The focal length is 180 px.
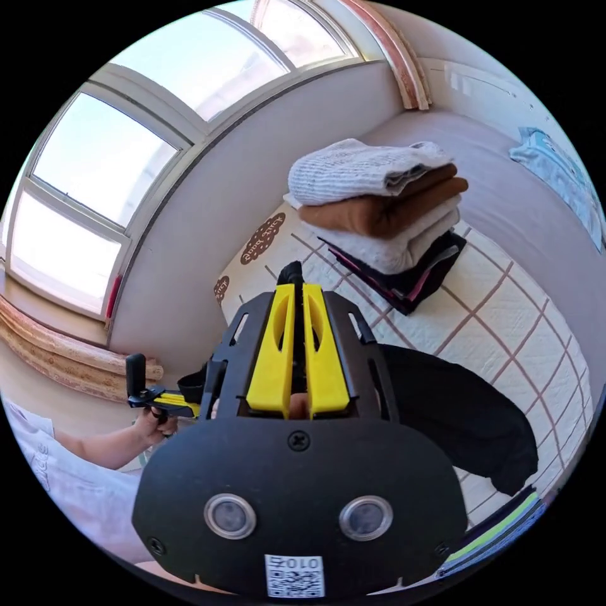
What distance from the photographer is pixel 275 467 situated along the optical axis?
39 mm
